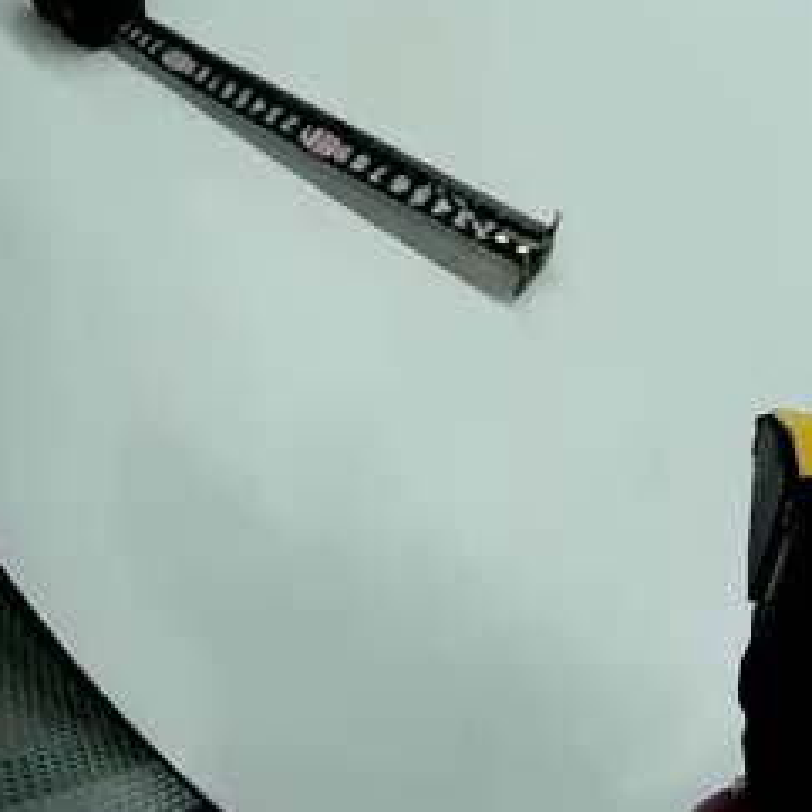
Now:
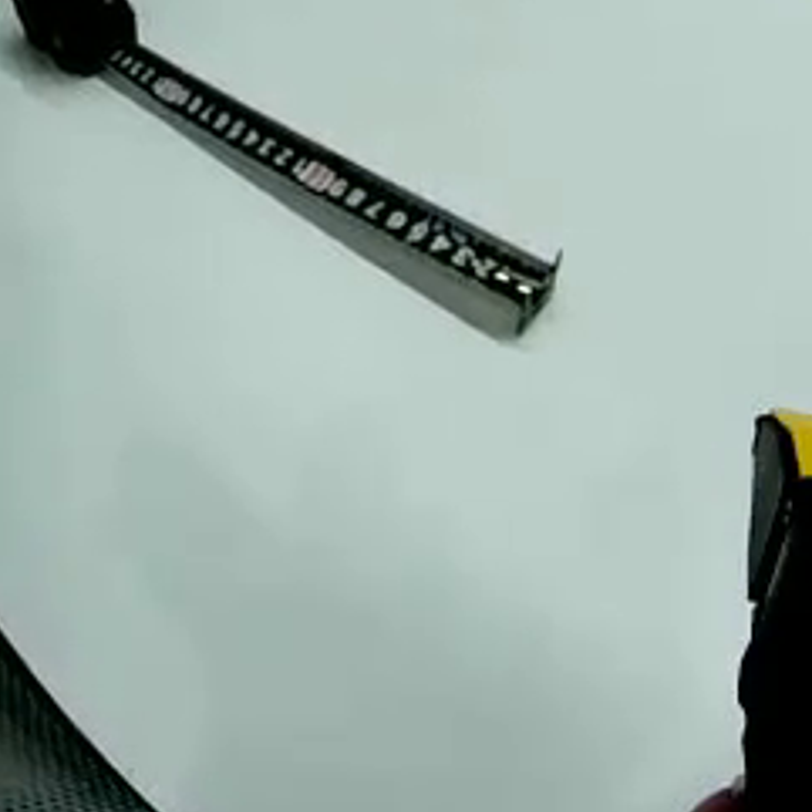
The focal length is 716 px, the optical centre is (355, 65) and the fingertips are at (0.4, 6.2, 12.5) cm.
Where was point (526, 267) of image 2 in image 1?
[525, 229]
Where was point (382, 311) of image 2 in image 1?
[384, 278]
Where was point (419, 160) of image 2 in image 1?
[425, 131]
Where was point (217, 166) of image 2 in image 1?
[224, 134]
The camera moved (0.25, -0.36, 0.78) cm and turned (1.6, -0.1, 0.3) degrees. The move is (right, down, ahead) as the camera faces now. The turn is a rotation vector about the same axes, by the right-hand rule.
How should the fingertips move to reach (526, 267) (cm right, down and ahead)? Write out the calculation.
Same point in image 1: (525, 229)
Lens distortion: too large to triangulate
Depth ~ 23.2 cm
Right of the camera ~ 5.8 cm
Down from the camera ~ 6.9 cm
From the fingertips = (right, down, depth) - fingertips = (5.8, 6.9, 23.2) - (0.4, 6.2, 12.5) = (5.4, 0.7, 10.7) cm
Between the fingers? no
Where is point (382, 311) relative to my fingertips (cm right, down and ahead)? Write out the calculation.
Same point in image 1: (384, 278)
Lens distortion: too large to triangulate
Depth ~ 22.7 cm
Right of the camera ~ 0.9 cm
Down from the camera ~ 8.1 cm
From the fingertips = (right, down, depth) - fingertips = (0.9, 8.1, 22.7) - (0.4, 6.2, 12.5) = (0.5, 1.9, 10.2) cm
Between the fingers? no
